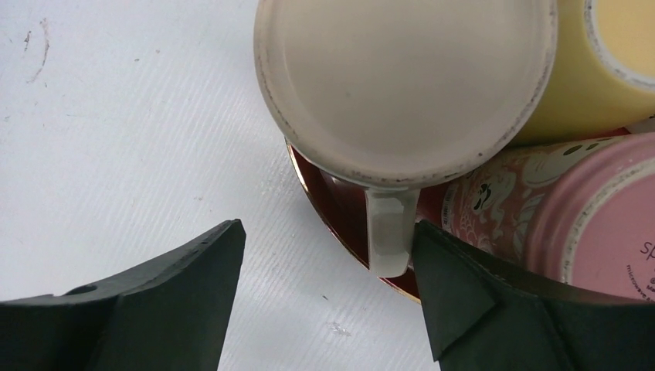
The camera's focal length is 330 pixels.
Checking alignment with the yellow mug: does the arm go left or right?
right
Along the approach direction, how far must the gripper still advance to reach the yellow mug (mm)? Leave out the unit.
18
